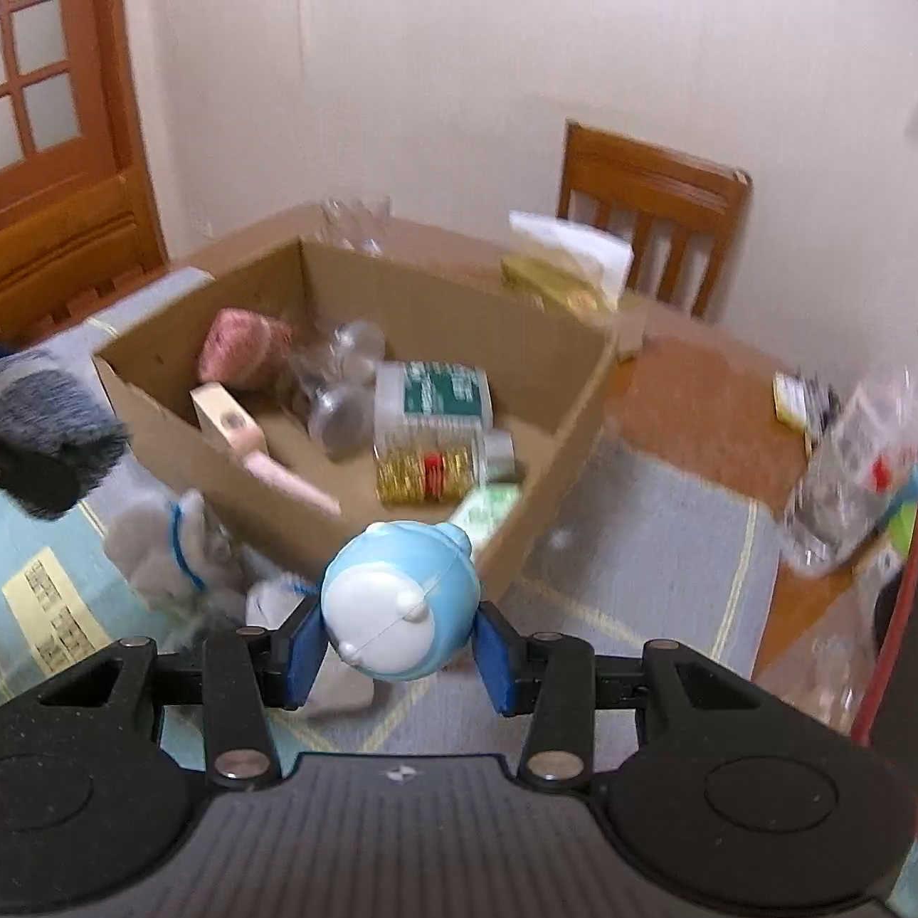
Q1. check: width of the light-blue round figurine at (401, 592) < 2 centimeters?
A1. nope

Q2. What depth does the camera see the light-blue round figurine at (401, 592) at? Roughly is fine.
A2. It's roughly 11 centimeters from the lens.

